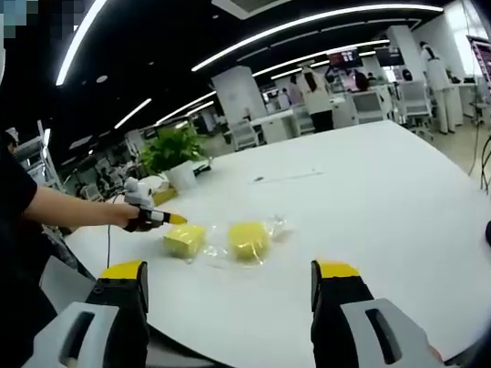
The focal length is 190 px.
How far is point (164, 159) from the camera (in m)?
0.91
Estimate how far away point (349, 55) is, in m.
2.21
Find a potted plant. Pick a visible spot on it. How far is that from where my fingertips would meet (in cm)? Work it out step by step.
Where the fingertips would meet: pixel (244, 257), depth ≈ 12.8 cm
Potted plant: pixel (170, 153), depth ≈ 87.8 cm
Ahead = object depth - fingertip depth = 87.8 - 12.8 = 75.0 cm
Right of the fingertips ≈ -28.4 cm
Down from the fingertips ≈ -17.6 cm
Straight-line distance = √(ahead² + right² + down²) = √(75.0² + (-28.4)² + (-17.6)²) = 82.1 cm
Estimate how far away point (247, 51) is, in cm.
441.2
